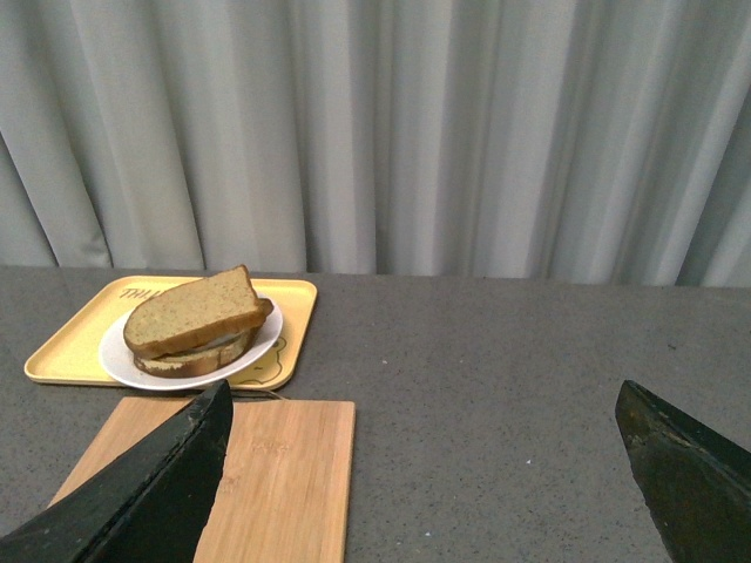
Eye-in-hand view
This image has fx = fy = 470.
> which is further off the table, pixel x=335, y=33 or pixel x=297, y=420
pixel x=335, y=33
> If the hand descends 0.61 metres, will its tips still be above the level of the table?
no
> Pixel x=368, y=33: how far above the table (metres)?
0.335 metres
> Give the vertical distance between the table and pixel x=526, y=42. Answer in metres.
0.325 metres
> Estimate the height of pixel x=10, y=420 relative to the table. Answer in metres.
0.000 metres
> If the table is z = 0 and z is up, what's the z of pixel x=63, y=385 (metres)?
0.000 metres
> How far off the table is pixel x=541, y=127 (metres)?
0.226 metres
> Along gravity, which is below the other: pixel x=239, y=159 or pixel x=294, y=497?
pixel x=294, y=497
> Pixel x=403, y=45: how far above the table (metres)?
0.321 metres
